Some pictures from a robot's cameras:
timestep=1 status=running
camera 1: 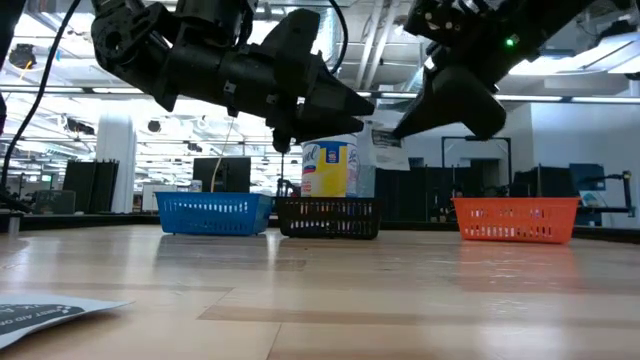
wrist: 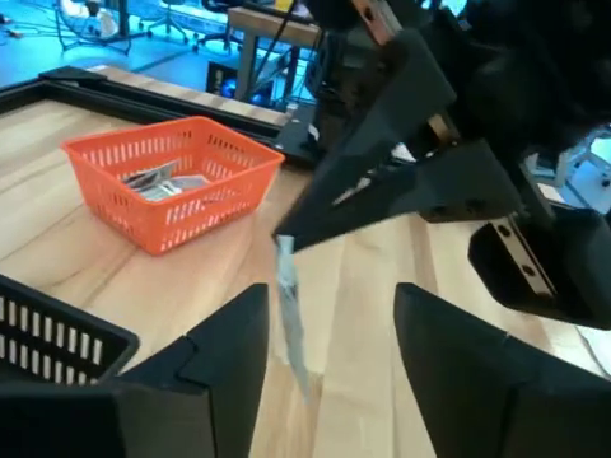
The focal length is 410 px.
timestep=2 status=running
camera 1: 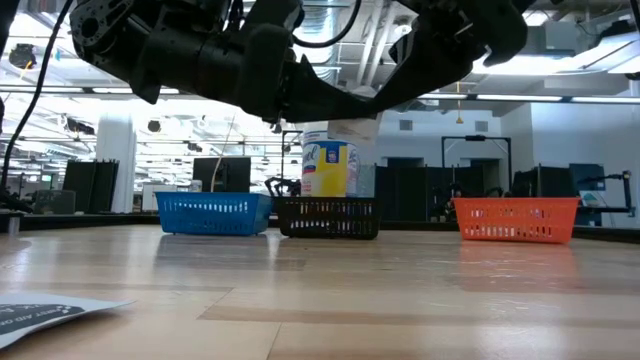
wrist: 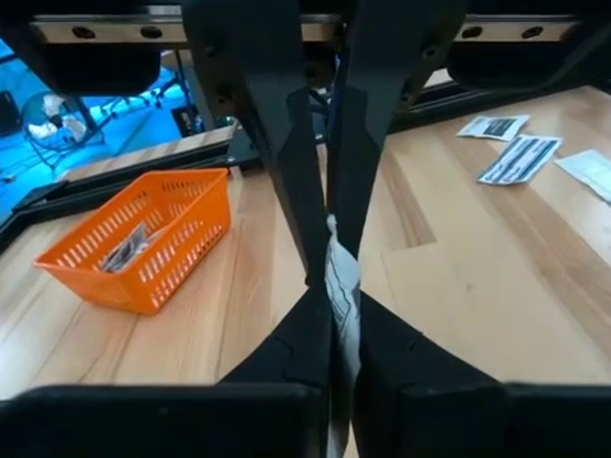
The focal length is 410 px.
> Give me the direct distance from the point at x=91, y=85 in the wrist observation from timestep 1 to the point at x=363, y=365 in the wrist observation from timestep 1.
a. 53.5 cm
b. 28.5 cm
a
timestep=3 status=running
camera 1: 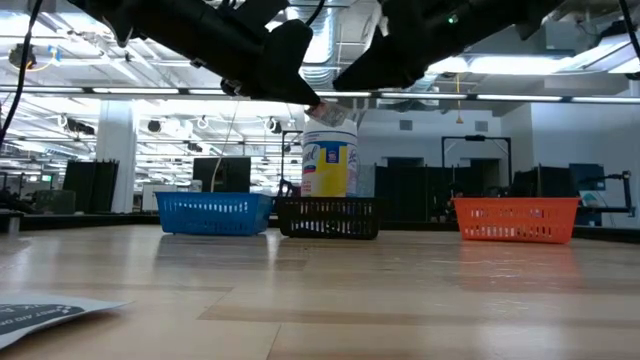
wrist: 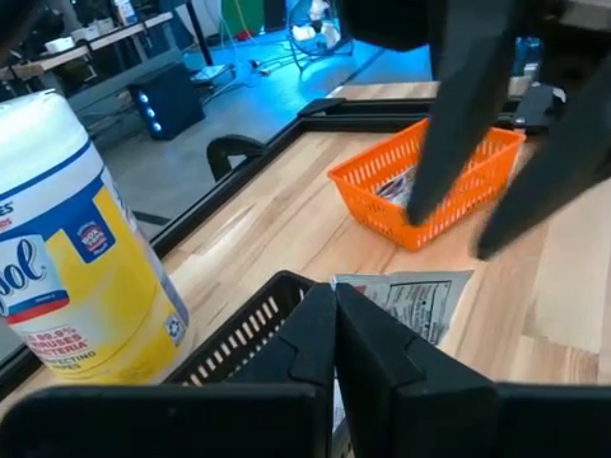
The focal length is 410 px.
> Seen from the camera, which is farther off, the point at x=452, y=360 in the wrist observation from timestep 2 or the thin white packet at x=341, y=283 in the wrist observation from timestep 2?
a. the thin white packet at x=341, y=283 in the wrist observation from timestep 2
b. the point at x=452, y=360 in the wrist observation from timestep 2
a
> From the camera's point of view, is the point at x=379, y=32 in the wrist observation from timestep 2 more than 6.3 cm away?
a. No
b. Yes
b
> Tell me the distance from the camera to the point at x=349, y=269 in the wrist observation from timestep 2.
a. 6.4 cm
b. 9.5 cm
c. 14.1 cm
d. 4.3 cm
b
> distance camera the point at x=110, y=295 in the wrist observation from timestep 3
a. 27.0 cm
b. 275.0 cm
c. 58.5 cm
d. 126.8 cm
a
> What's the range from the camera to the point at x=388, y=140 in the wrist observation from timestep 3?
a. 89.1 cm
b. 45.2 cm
b
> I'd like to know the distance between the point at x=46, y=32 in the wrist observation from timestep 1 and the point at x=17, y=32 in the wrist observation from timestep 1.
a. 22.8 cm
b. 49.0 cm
a
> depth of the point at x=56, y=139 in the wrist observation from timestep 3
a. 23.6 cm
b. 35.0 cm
a
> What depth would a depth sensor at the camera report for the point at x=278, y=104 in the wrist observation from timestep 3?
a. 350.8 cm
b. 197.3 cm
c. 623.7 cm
a
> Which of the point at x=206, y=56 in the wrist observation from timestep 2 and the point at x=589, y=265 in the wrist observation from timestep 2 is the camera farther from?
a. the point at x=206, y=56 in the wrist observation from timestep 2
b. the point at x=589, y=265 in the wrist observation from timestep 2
b
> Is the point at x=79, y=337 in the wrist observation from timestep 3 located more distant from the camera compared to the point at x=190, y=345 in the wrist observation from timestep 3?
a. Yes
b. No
b
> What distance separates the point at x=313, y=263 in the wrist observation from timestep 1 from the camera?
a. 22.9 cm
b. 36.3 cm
b
